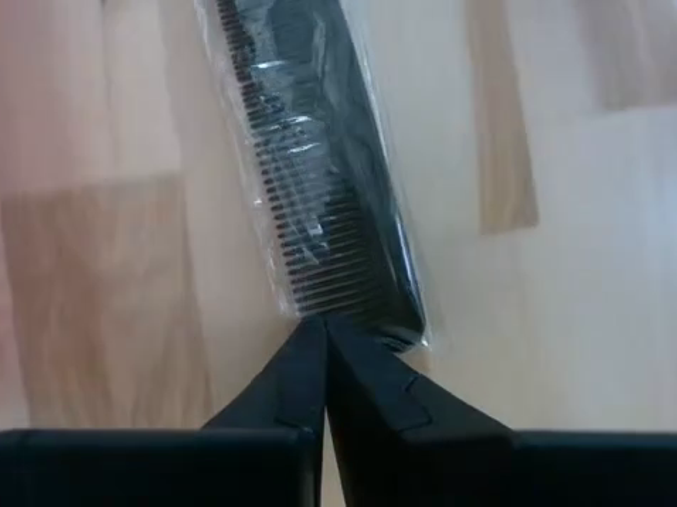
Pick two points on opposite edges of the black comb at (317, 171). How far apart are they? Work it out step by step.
Real size ≈ 3.1 cm
Opposite edges: (264, 185), (383, 155)
Apparent size = √((383 − 264)² + (185 − 155)²) = 123 px
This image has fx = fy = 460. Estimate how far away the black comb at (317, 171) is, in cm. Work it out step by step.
Distance from the camera = focal length × real size ÷ apparent size = 460 × 3.1 ÷ 123 = 11.6 cm
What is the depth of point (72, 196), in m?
0.11
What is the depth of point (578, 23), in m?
0.12
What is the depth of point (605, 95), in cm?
11.6
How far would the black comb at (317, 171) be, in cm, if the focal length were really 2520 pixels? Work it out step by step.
Distance from the camera = focal length × real size ÷ apparent size = 2520 × 3.1 ÷ 123 = 63.5 cm
